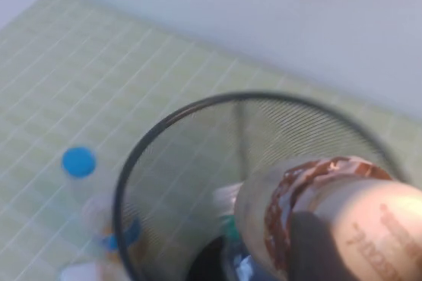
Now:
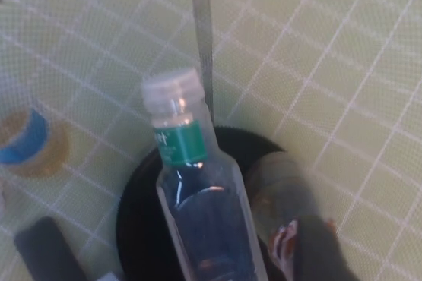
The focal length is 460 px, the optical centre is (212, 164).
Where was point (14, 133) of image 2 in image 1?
[123, 224]
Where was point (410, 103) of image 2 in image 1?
hidden
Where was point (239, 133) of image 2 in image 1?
hidden
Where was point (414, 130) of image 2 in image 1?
hidden
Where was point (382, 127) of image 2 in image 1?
hidden
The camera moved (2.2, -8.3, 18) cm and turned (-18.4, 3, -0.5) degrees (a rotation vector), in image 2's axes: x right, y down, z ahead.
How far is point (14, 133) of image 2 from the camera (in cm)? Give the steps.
Match in image 1: (123, 224)
Lens distortion: small
Corrected for the turn = (123, 224) rotated by (18.4, -3, 0.5) degrees = (97, 74)
Shift in x = 97 - 14 = 83 px
Pixels from centre = 97 - 212 = -115 px
Depth = (focal length · move right - pixels from centre · move ahead) / shift = (460 · 2.2 - (-115) · 18) / 83 = (1012 - (-2070)) / 83 = 3082 / 83 = 37.1 cm
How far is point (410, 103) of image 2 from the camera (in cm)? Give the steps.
Match in image 1: hidden, so can't triangulate
Depth by eye ≈ 48.2 cm
